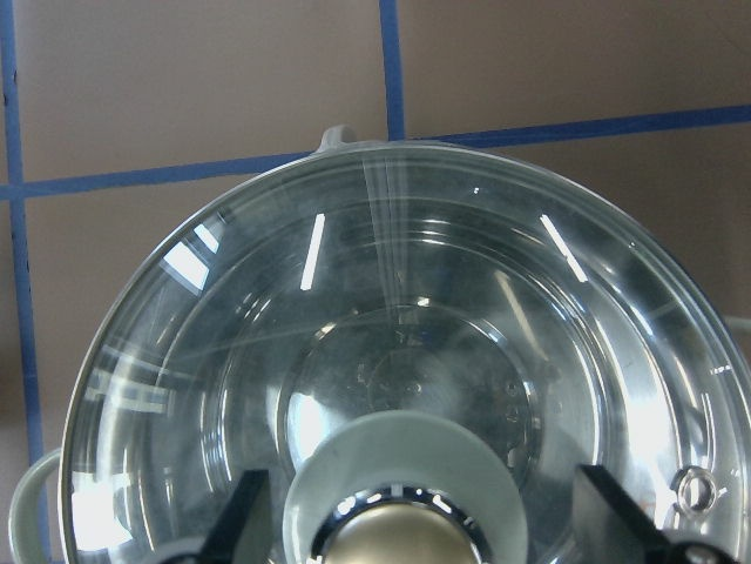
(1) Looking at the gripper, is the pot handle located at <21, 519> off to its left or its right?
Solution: From what I can see, left.
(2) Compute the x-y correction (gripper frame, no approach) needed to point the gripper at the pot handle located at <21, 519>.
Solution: Aligning the claw with the pot handle located at <21, 519> in the tool frame takes 15.0 cm to the left and 3.8 cm down.
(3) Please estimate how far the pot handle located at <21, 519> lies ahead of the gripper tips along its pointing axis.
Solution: The pot handle located at <21, 519> is 4.6 cm ahead.
